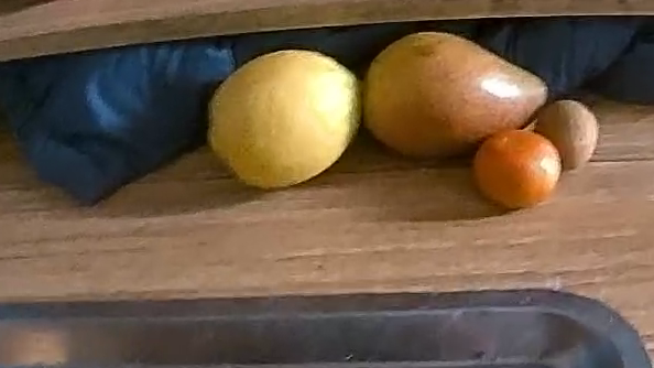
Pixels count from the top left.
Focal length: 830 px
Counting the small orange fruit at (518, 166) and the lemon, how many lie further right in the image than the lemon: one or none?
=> one
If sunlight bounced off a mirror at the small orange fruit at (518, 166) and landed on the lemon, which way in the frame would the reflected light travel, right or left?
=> left
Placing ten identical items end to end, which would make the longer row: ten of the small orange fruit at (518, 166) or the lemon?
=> the lemon
